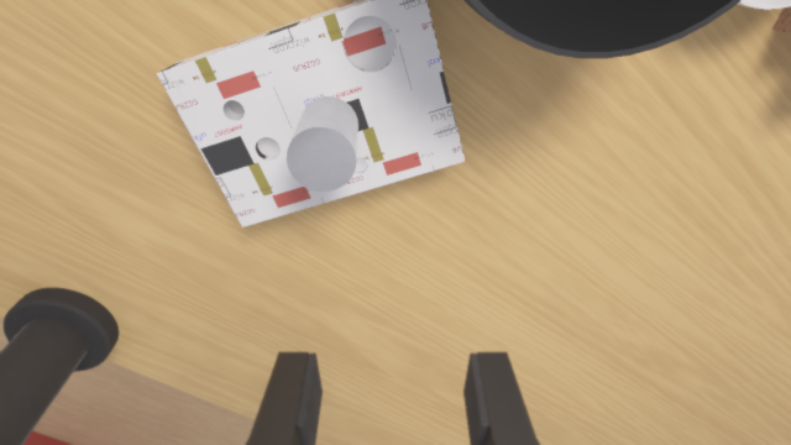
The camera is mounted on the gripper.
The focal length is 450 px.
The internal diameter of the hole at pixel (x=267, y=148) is 1.7cm.
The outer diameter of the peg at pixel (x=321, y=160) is 3.9cm.
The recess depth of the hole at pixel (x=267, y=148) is 0.7cm.
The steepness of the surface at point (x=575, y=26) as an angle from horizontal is 84 degrees.
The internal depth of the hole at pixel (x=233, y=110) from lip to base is 1.4cm.
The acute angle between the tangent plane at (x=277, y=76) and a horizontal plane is 0 degrees.
